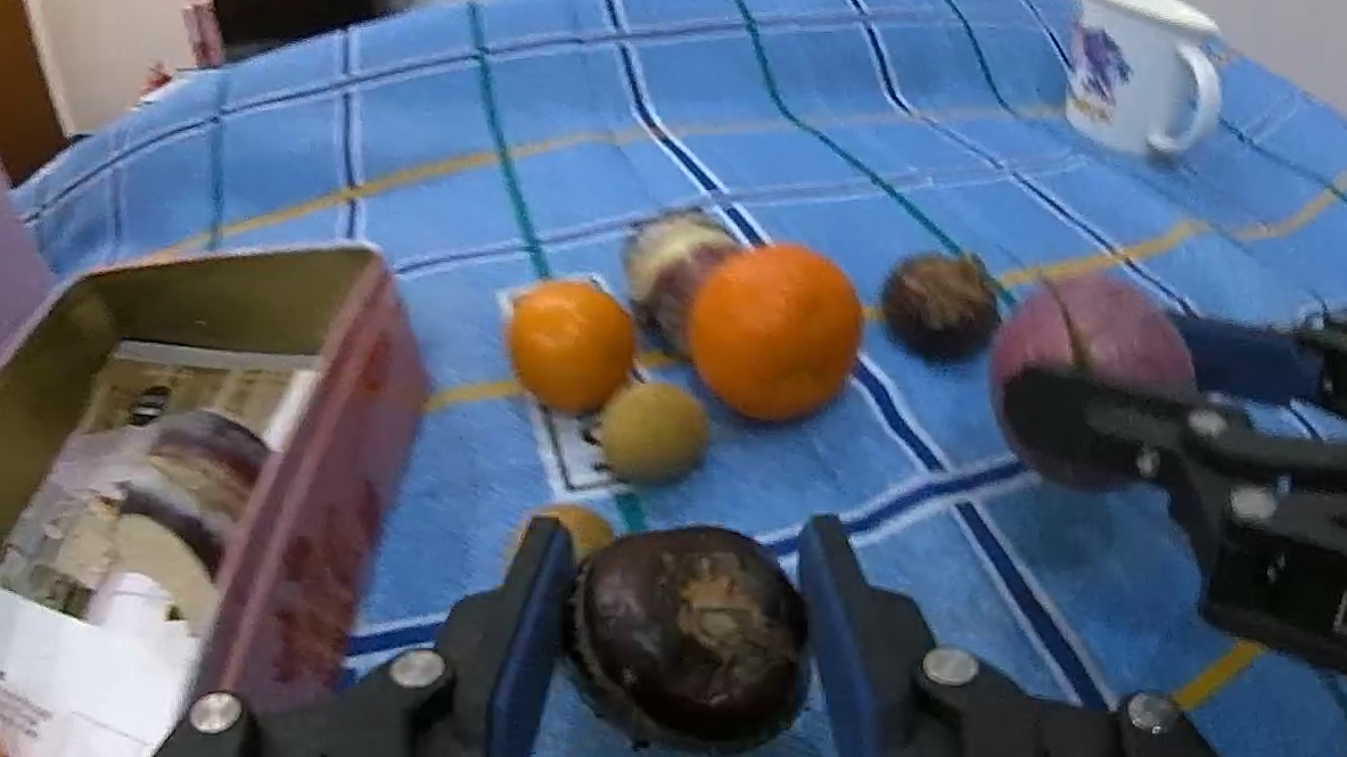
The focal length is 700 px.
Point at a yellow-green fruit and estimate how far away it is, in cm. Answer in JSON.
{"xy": [655, 432], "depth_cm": 17.0}
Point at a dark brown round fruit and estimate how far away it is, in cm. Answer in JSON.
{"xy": [691, 633], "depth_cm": 9.9}
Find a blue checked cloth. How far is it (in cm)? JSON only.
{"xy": [820, 130], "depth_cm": 34.4}
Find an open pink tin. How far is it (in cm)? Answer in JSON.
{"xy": [342, 483], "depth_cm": 14.8}
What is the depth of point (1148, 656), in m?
0.127
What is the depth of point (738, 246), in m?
0.207
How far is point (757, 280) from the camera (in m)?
0.174
